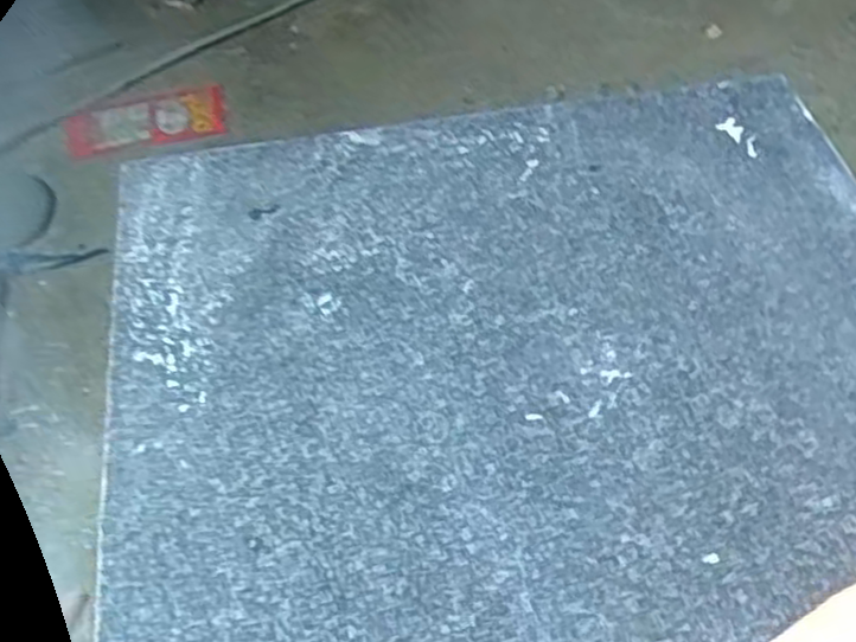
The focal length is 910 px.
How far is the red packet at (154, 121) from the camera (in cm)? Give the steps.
Opposite edges: (65, 135), (225, 108)
Real size ≈ 20.1 cm
Size in the image = √((225 - 65)² + (135 - 108)²) = 162 px
Depth = focal length · real size / size in the image = 910 · 20.1 / 162 = 112.9 cm
